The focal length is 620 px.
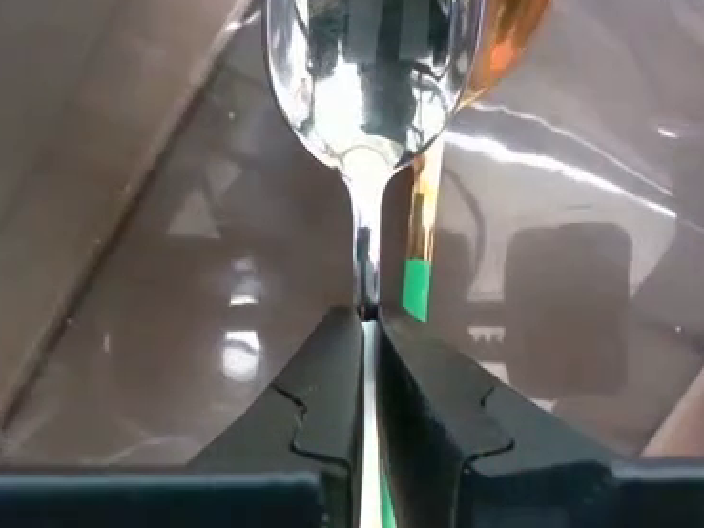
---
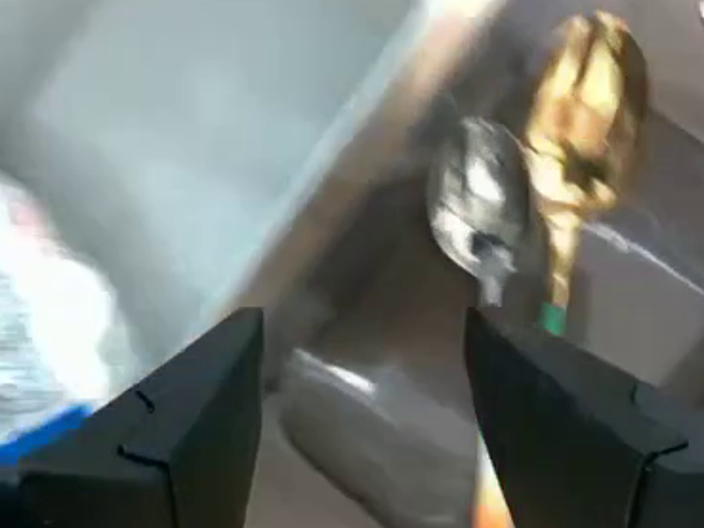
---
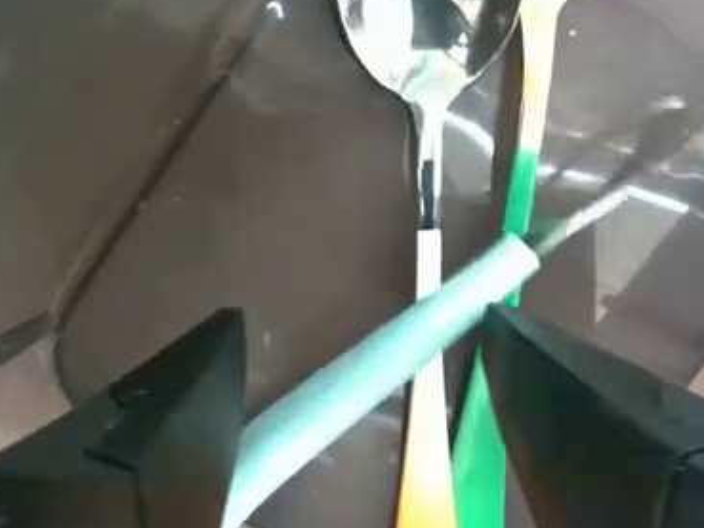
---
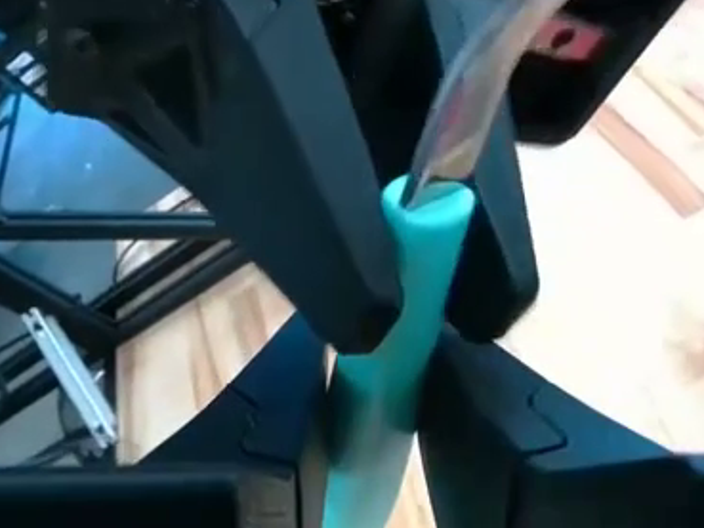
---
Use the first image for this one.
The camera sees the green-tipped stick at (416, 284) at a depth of 12.9cm.
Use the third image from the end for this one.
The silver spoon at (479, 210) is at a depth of 20.5cm.
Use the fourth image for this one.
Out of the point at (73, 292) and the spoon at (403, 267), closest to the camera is the spoon at (403, 267).
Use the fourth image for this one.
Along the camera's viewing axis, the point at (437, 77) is 8.9cm out.
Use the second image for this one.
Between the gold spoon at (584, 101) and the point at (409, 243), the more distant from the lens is the point at (409, 243).
